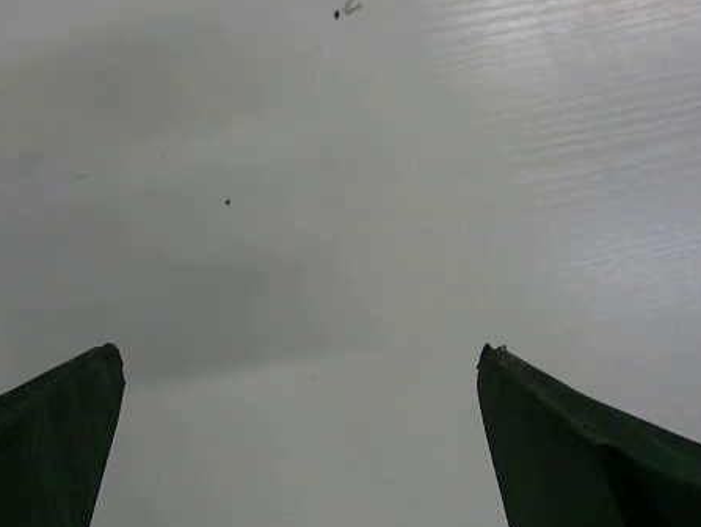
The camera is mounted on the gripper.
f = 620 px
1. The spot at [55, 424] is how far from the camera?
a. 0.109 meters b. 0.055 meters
a.
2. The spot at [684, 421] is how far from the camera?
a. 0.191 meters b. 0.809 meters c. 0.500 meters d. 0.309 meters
d.
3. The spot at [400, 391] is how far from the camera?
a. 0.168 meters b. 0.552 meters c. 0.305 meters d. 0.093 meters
c.
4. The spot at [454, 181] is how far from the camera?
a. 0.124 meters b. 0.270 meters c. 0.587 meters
b.
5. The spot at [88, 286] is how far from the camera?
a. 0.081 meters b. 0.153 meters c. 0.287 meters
c.
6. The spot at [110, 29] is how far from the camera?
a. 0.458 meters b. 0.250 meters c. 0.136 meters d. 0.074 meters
b.
